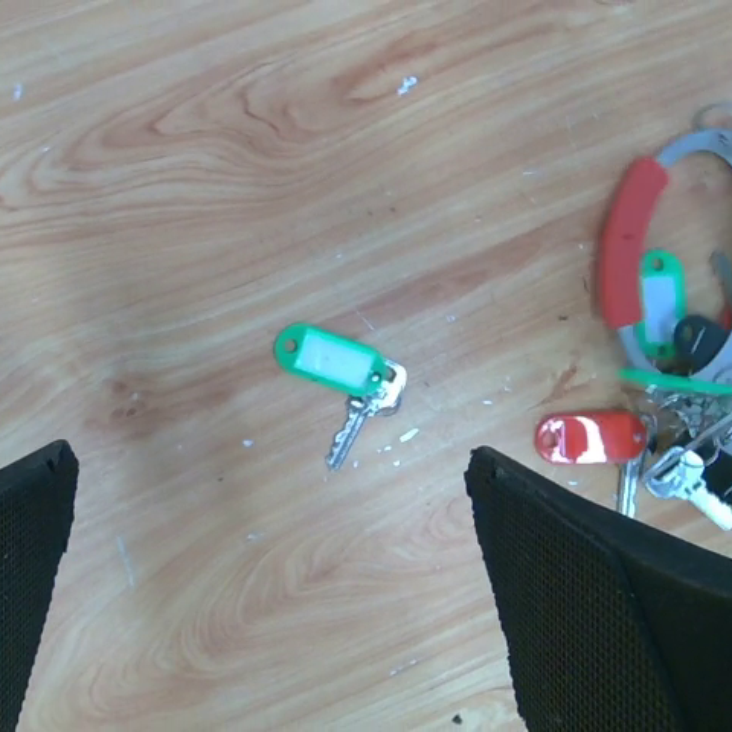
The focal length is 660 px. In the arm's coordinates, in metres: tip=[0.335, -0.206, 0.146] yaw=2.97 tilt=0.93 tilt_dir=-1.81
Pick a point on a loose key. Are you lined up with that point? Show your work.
Loose key: at (339, 374)
Going straight down, the gripper lands at: (243, 432)
Gap right in the image: about 0.039 m
Gap up in the image: about 0.025 m
Image right, in the arm's axes = (cos(yaw), sin(yaw)) = (cos(2.97), sin(2.97)) = (-0.985, 0.171)
Image up, in the arm's axes = (-sin(yaw), cos(yaw)) = (-0.171, -0.985)
Move = gap right * image right + gap up * image up = 0.039 * (-0.985, 0.171) + 0.025 * (-0.171, -0.985) = (-0.043, -0.018) m
New position = tip + move = (0.335, -0.206) + (-0.043, -0.018) = (0.292, -0.224) m
Length of the move = sqrt((-0.043)^2 + (-0.018)^2) = 0.047 m
Lined up (within 0.02 m)? 0.047 >= 0.02, so no
